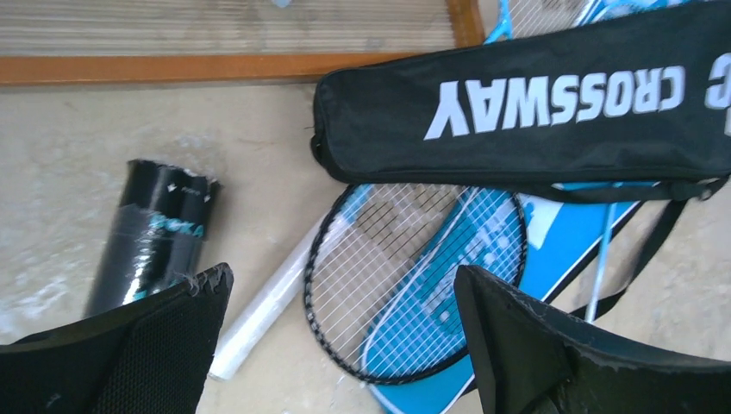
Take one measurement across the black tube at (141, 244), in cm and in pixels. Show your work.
Real span: about 5.9 cm
Opposite edges: (109, 235), (197, 261)
Span in pixels = sqrt((197 - 109)^2 + (261 - 235)^2) = 92 px
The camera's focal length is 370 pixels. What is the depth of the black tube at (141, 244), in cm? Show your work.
Depth = focal length * real span / span in pixels = 370 * 5.9 / 92 = 23.7 cm
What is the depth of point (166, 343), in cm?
9.9
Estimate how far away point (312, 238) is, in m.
0.31
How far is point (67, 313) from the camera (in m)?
0.28
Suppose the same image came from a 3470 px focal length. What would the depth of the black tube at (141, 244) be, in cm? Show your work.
Depth = focal length * real span / span in pixels = 3470 * 5.9 / 92 = 222.5 cm
